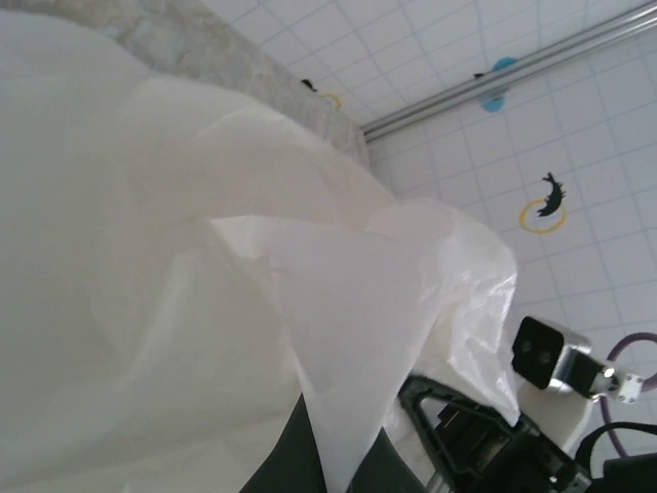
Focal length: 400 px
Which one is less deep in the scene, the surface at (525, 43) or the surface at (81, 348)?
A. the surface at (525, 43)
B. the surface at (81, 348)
B
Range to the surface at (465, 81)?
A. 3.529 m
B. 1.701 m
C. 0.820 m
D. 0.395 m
C
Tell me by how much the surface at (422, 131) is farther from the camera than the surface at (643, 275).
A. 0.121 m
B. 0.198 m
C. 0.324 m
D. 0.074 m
B
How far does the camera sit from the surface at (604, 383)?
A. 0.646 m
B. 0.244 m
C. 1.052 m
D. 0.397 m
B
